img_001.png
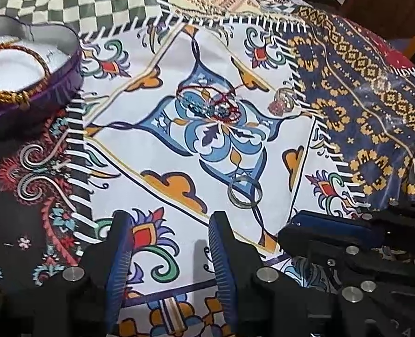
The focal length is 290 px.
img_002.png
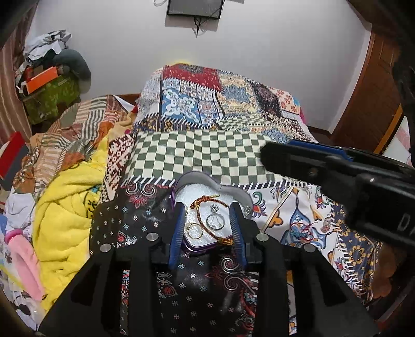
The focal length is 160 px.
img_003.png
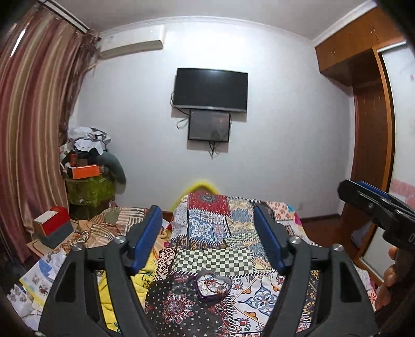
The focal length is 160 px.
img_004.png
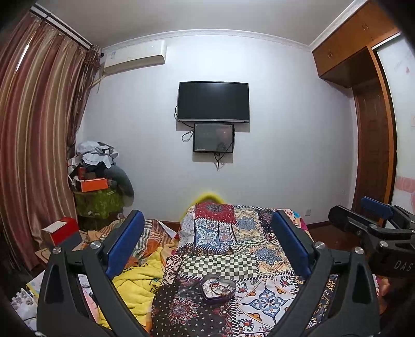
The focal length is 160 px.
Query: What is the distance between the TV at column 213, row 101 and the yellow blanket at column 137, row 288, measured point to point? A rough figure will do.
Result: approx. 1.59 meters
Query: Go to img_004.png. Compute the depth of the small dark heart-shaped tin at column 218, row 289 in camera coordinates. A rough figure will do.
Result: approx. 0.35 meters
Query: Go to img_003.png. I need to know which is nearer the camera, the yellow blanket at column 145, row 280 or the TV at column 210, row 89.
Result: the yellow blanket
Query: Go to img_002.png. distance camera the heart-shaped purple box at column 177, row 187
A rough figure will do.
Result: approx. 0.19 meters
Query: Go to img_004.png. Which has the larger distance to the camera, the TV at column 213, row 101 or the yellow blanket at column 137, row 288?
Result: the TV
